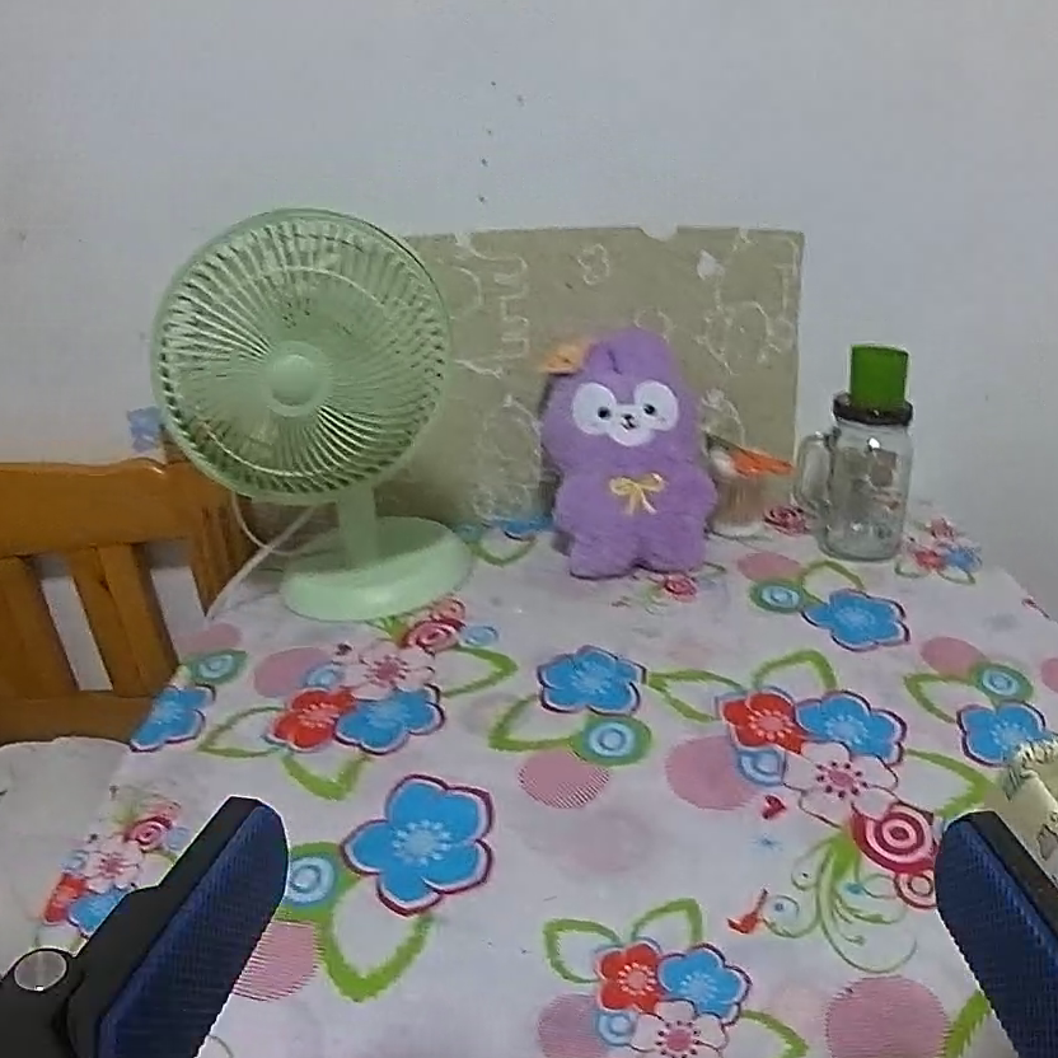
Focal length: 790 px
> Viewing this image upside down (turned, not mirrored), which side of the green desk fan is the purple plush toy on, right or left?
Left
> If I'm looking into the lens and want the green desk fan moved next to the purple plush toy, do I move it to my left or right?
Left
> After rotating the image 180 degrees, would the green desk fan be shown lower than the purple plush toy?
Yes
